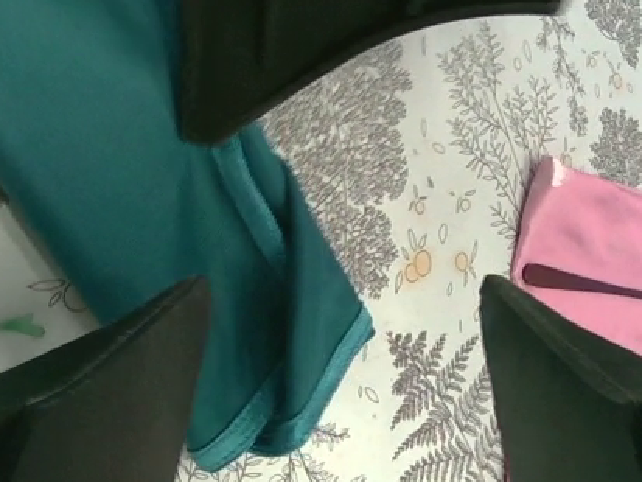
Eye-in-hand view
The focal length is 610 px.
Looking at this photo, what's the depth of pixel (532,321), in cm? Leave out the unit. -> 11.2
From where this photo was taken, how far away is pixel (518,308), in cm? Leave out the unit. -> 12.1
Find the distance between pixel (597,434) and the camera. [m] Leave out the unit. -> 0.082
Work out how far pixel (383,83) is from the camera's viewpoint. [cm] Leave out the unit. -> 25.6
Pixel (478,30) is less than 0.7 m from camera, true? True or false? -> True
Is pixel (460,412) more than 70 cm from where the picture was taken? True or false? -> False
